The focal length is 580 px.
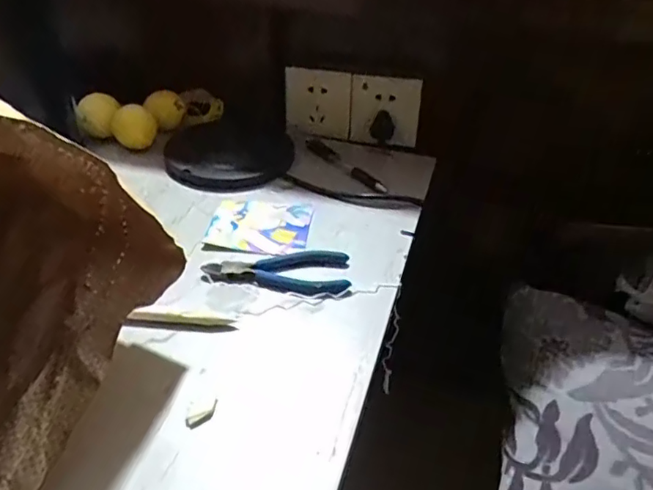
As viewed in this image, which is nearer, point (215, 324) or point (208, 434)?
point (208, 434)

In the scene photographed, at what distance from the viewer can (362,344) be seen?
0.457 metres

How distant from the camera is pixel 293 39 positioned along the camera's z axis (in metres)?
0.686

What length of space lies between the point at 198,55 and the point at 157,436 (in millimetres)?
552

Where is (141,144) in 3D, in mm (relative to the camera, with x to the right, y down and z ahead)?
(-219, -118, 685)

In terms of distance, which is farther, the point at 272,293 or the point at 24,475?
the point at 272,293

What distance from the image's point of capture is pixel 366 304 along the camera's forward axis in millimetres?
496

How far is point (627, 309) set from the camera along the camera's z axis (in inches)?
26.20

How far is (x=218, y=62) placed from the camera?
2.534 ft

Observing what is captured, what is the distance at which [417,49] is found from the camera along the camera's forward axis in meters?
0.792

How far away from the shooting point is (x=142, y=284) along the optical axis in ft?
1.341

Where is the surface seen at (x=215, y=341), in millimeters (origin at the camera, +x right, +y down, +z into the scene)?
(-86, 75, 449)

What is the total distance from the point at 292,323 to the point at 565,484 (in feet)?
0.962

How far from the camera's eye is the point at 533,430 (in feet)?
1.915

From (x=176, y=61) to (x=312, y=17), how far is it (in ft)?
0.741

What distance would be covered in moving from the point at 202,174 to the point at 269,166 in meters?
0.107

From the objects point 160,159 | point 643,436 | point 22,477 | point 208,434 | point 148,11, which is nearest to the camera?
point 22,477

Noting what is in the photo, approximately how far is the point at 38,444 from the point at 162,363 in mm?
104

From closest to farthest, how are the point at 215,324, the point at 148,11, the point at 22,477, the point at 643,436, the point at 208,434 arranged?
the point at 22,477
the point at 208,434
the point at 215,324
the point at 643,436
the point at 148,11

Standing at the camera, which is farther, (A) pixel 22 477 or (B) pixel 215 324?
(B) pixel 215 324

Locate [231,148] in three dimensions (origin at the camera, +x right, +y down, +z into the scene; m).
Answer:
(-0.121, -0.122, 0.734)

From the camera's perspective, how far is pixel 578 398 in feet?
1.848

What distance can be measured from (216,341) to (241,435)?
0.090m
